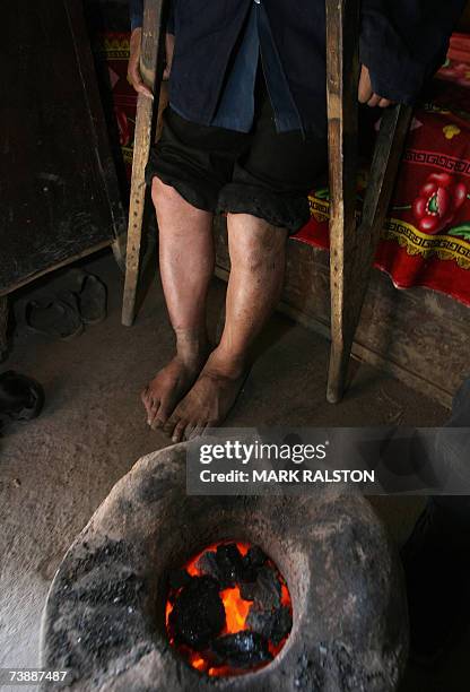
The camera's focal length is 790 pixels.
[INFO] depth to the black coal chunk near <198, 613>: 1.27 metres
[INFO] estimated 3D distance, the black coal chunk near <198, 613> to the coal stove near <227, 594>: 0.06 metres
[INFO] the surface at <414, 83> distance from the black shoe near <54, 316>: 1.15 metres
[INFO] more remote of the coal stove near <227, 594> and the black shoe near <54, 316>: The black shoe
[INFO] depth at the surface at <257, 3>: 1.41 metres
